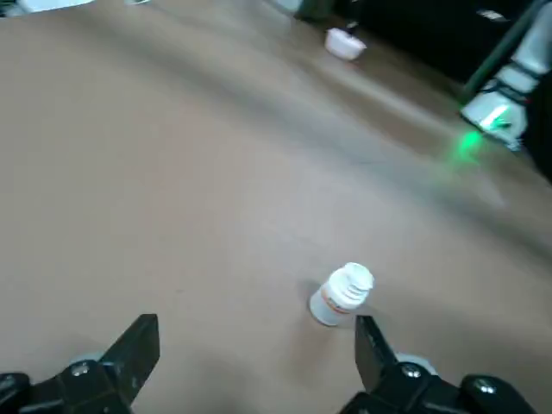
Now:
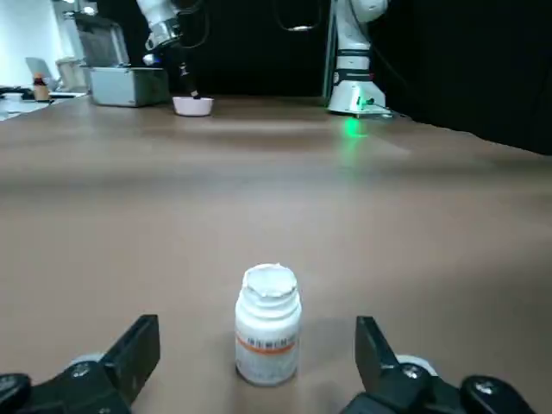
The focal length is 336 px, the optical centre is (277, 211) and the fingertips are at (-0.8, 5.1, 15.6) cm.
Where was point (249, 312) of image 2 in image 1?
[339, 286]
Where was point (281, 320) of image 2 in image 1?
[352, 300]
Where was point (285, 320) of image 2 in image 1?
[354, 301]
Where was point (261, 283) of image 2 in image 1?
[354, 276]
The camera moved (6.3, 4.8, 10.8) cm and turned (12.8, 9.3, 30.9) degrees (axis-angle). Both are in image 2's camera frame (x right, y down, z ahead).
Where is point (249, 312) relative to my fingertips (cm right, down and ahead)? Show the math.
Same point in image 1: (339, 286)
Lens distortion: small
Without the rotation = (339, 286) rotated by (-12.8, -9.3, -30.9) degrees = (339, 332)
Disparity in x = 339 - 249 = 90 px
Pixels from centre = 339 - 277 = 62 px
Depth = (focal length * move right - pixels from centre * move ahead) / disparity = (336 * 6.3 - 62 * 10.8) / 90 = (2116.8 - 669.6) / 90 = 1447.2 / 90 = 16.1 cm
Right of the camera = (x - centre x) * depth / focal length = (249 - 277) * 16.1 / 336 = -1.3 cm
Down from the camera = (y - centre y) * depth / focal length = (312 - 211) * 16.1 / 336 = 4.8 cm
From the fingertips = (right, down, depth) - fingertips = (-1.3, 4.8, 16.1) - (-0.8, 5.1, 15.6) = (-0.5, -0.3, 0.5) cm
Between the fingers? maybe
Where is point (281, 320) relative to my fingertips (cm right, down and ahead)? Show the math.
Same point in image 1: (352, 300)
Lens distortion: small
Without the rotation = (352, 300) rotated by (-12.8, -9.3, -30.9) degrees = (358, 338)
Disparity in x = 358 - 281 = 77 px
Pixels from centre = 358 - 277 = 81 px
Depth = (focal length * move right - pixels from centre * move ahead) / disparity = (336 * 6.3 - 81 * 10.8) / 77 = (2116.8 - 874.8) / 77 = 1242 / 77 = 16.1 cm
Right of the camera = (x - centre x) * depth / focal length = (281 - 277) * 16.1 / 336 = 0.2 cm
Down from the camera = (y - centre y) * depth / focal length = (320 - 211) * 16.1 / 336 = 5.2 cm
From the fingertips = (right, down, depth) - fingertips = (0.2, 5.2, 16.1) - (-0.8, 5.1, 15.6) = (1.0, 0.1, 0.5) cm
Between the fingers? yes
